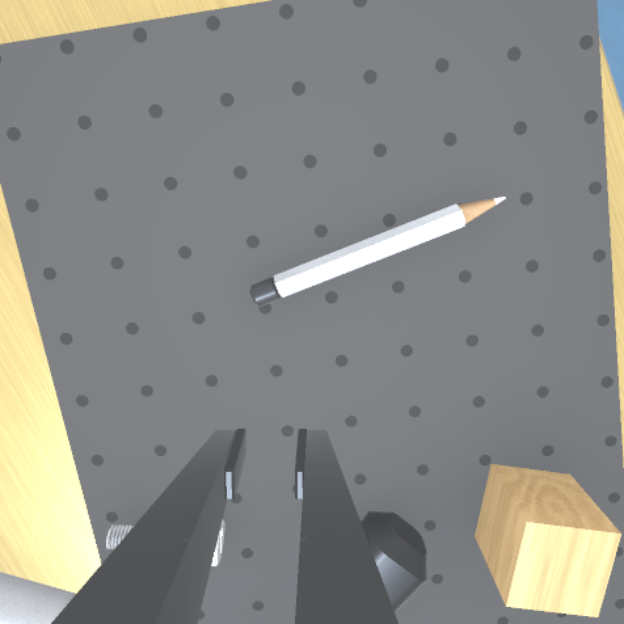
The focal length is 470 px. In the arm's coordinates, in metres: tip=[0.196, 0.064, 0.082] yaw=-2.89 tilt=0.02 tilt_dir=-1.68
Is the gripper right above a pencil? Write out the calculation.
Pencil: pixel (369, 251)
Spot straight below the gripper: (289, 338)
Error right in the picture ≈ 0.026 m
Error up in the picture ≈ 0.033 m
Picture right, in the arm's axes = (cos(yaw), sin(yaw)) = (cos(-2.89), sin(-2.89)) = (-0.969, -0.249)
Picture up, in the arm's axes = (-sin(yaw), cos(yaw)) = (0.249, -0.969)
Move = error right * picture right + error up * picture up = 0.026 * (-0.969, -0.249) + 0.033 * (0.249, -0.969) = (-0.017, -0.038) m
Target = tip + move = (0.196, 0.064) + (-0.017, -0.038) = (0.179, 0.026) m
Length of the move = sqrt((-0.017)^2 + (-0.038)^2) = 0.042 m
Lined up (within 0.02 m)? 0.042 >= 0.02, so no
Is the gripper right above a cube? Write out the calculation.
Cube: pixel (546, 542)
Spot straight below the gripper: (289, 338)
Error right in the picture ≈ 0.081 m
Error up in the picture ≈ -0.057 m
Picture right, in the arm's axes = (cos(yaw), sin(yaw)) = (cos(-2.89), sin(-2.89)) = (-0.969, -0.249)
Picture up, in the arm's axes = (-sin(yaw), cos(yaw)) = (0.249, -0.969)
Move = error right * picture right + error up * picture up = 0.081 * (-0.969, -0.249) + (-0.057) * (0.249, -0.969) = (-0.093, 0.035) m
Target = tip + move = (0.196, 0.064) + (-0.093, 0.035) = (0.103, 0.099) m
Length of the move = sqrt((-0.093)^2 + 0.035^2) = 0.099 m
Lined up (within 0.02 m)? 0.099 >= 0.02, so no
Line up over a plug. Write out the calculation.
Plug: pixel (396, 555)
Spot straight below the gripper: (289, 338)
Error right in the picture ≈ 0.037 m
Error up in the picture ≈ -0.070 m
Picture right, in the arm's axes = (cos(yaw), sin(yaw)) = (cos(-2.89), sin(-2.89)) = (-0.969, -0.249)
Picture up, in the arm's axes = (-sin(yaw), cos(yaw)) = (0.249, -0.969)
Move = error right * picture right + error up * picture up = 0.037 * (-0.969, -0.249) + (-0.070) * (0.249, -0.969) = (-0.053, 0.059) m
Target = tip + move = (0.196, 0.064) + (-0.053, 0.059) = (0.143, 0.123) m
Length of the move = sqrt((-0.053)^2 + 0.059^2) = 0.079 m
Lined up already (within 0.02 m)? 0.079 >= 0.02, so no
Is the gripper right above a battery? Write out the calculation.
Battery: pixel (5, 599)
Spot straight below the gripper: (289, 338)
Error right in the picture ≈ -0.101 m
Error up in the picture ≈ -0.092 m
Picture right, in the arm's axes = (cos(yaw), sin(yaw)) = (cos(-2.89), sin(-2.89)) = (-0.969, -0.249)
Picture up, in the arm's axes = (-sin(yaw), cos(yaw)) = (0.249, -0.969)
Move = error right * picture right + error up * picture up = -0.101 * (-0.969, -0.249) + (-0.092) * (0.249, -0.969) = (0.075, 0.114) m
Target = tip + move = (0.196, 0.064) + (0.075, 0.114) = (0.271, 0.178) m
Length of the move = sqrt(0.075^2 + 0.114^2) = 0.136 m
Lined up (within 0.02 m)? 0.136 >= 0.02, so no
